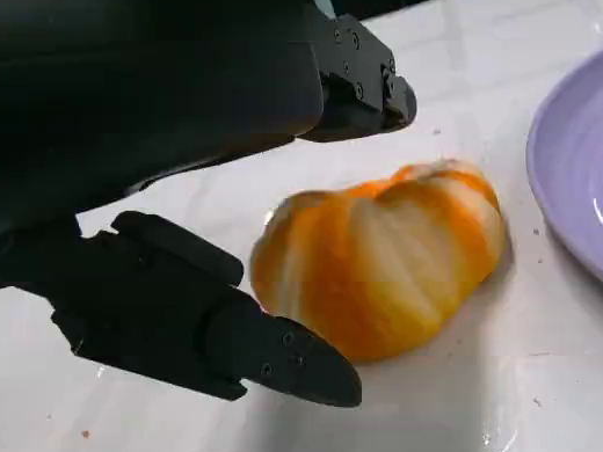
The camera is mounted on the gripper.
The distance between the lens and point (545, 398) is 13.9cm.
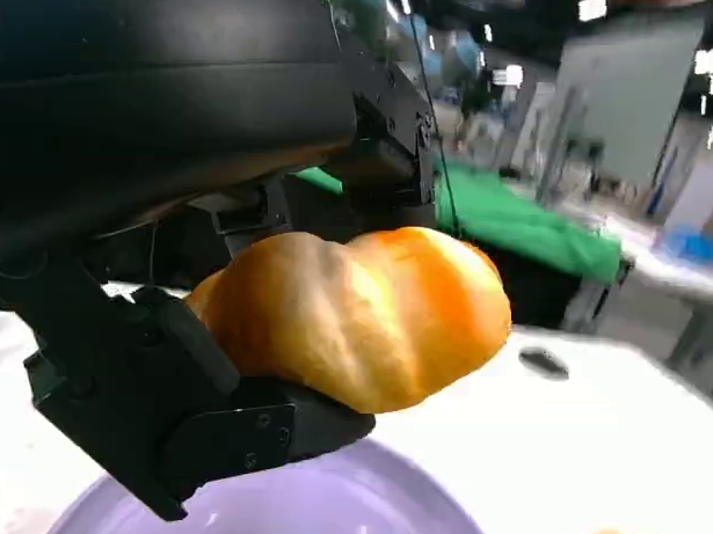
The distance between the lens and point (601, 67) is 115.0cm.
